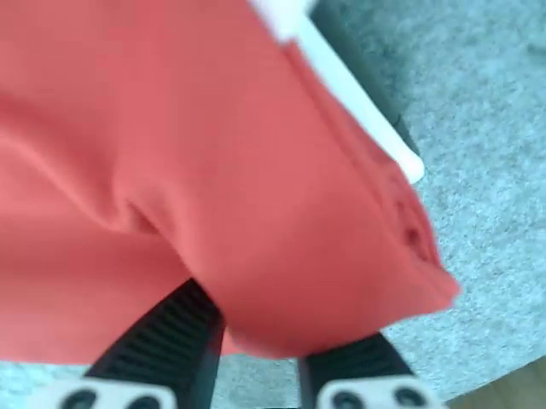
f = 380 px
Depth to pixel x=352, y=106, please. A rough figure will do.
~12 centimetres
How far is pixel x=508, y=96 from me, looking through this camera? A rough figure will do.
~14 centimetres
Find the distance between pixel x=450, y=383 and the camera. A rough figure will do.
~23 centimetres
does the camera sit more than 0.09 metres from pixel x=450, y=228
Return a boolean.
True
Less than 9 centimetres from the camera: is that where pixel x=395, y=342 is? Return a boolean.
False
